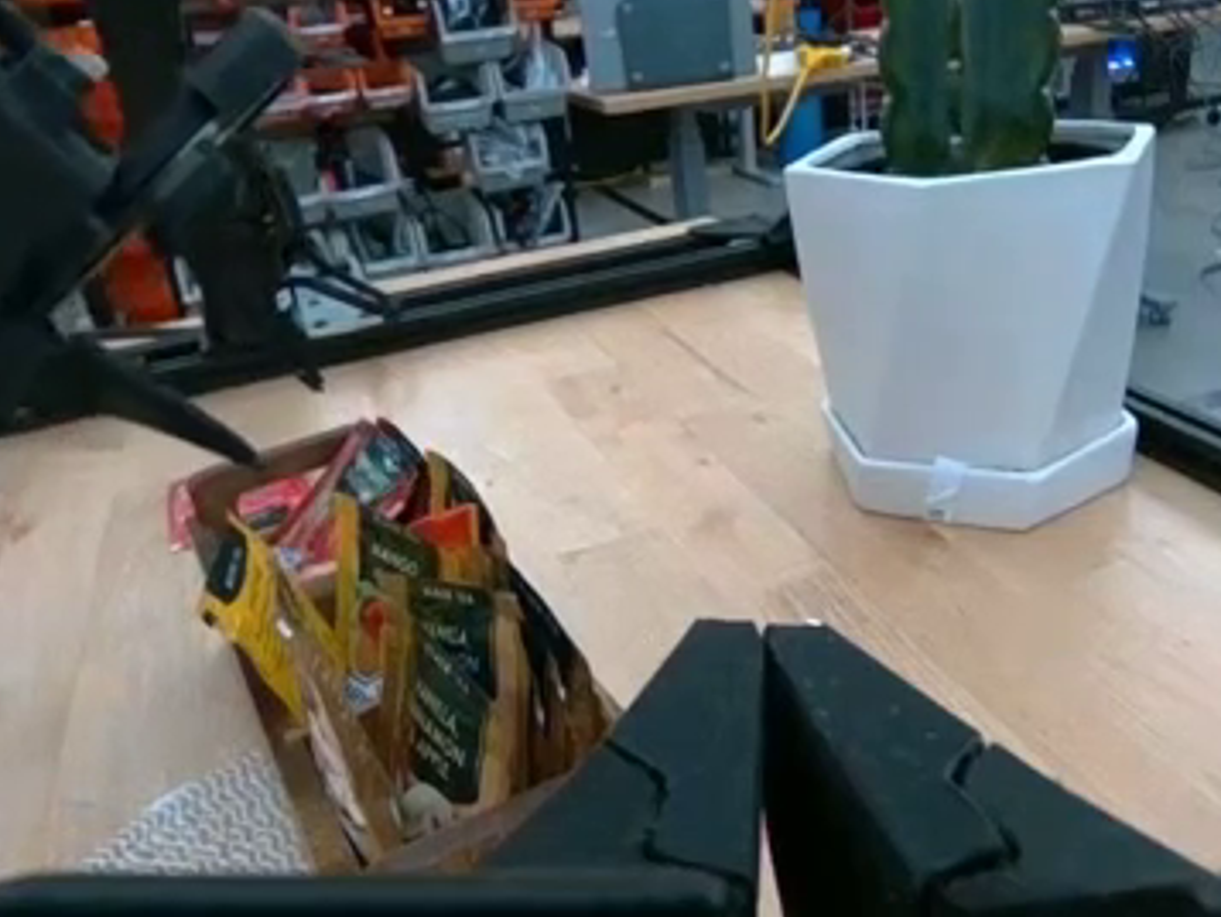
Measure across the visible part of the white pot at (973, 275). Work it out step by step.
Physical span ≈ 12.3 cm
Edge pixels: (817, 337), (1135, 318)
Span in the image = sqrt((1135 - 817)^2 + (337 - 318)^2) = 319 px
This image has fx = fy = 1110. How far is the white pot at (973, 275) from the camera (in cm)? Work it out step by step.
Distance = focal length * physical span / span in the image = 1110 * 12.3 / 319 = 42.8 cm
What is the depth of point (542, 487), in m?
0.522
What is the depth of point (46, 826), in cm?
34.1
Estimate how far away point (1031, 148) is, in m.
0.420
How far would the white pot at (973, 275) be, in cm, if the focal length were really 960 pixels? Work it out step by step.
Distance = focal length * physical span / span in the image = 960 * 12.3 / 319 = 37.0 cm
